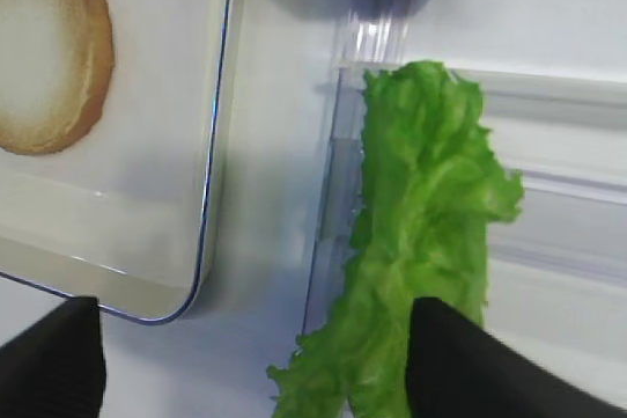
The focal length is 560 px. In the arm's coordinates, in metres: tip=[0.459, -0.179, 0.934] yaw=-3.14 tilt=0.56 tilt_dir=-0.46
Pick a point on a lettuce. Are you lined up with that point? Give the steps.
Lettuce: at (423, 250)
Where the gripper would land: (401, 238)
Error right in the image ≈ 0.025 m
Error up in the image ≈ 0.012 m, after correcting for the viewing angle (in raw pixels, the point is below the landing spot)
Image right, in the arm's axes = (cos(yaw), sin(yaw)) = (cos(-3.14), sin(-3.14)) = (-1.000, -0.002)
Image up, in the arm's axes = (-sin(yaw), cos(yaw)) = (0.002, -1.000)
Move = error right * image right + error up * image up = 0.025 * (-1.000, -0.002) + 0.012 * (0.002, -1.000) = (-0.025, -0.012) m
Target = tip + move = (0.459, -0.179) + (-0.025, -0.012) = (0.434, -0.191) m
Length of the move = sqrt((-0.025)^2 + (-0.012)^2) = 0.028 m
Lined up (within 0.02 m)? 0.028 >= 0.02, so no
